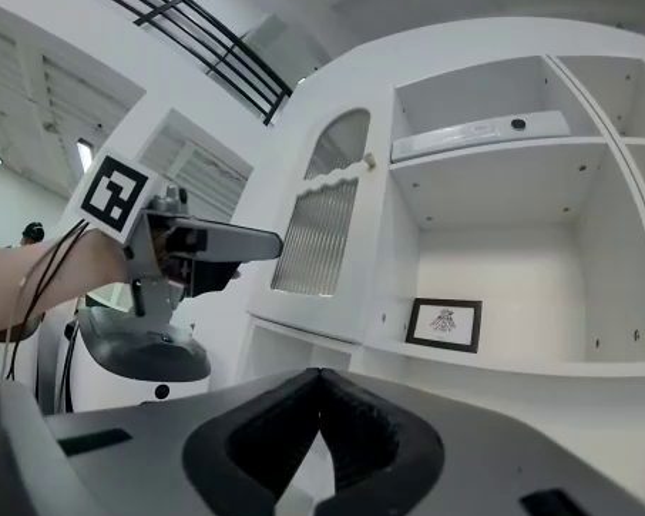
Compared to point [333, 389], how much farther from the lens is the knob near [370, 163]?
11.9 inches
Is the door near [313, 231] nearer than 40 inches to the camera or not? (yes/no)
yes
depth of point [359, 408]
2.9 inches
What depth would a depth sensor at the camera report for point [165, 335]?
25.9 inches
Estimate how far from the lens point [333, 62] is.
69.0 inches
Point [153, 288] and point [413, 204]: which is further from the camera?
point [413, 204]
